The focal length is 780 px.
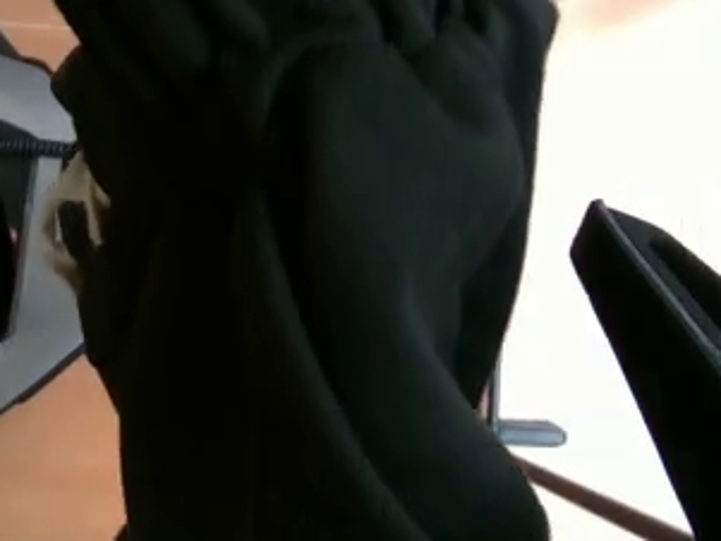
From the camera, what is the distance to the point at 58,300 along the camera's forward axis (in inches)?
37.61

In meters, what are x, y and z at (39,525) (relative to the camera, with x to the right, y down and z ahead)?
(-0.498, 0.398, 1.137)

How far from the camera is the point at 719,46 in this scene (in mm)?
1398

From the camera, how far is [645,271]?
0.173 m

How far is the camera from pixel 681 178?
1.369m

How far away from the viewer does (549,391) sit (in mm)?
1297

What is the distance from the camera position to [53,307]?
0.957 m

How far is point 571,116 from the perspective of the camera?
1.334m

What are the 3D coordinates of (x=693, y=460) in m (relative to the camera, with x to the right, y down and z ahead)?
(0.061, 0.035, 0.154)

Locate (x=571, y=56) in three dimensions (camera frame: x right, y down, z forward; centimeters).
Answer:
(34.0, -35.3, 133.8)

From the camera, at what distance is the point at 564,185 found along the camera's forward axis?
52.13 inches

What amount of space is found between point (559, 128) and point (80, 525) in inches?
39.33

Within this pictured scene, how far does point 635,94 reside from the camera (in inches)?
53.57
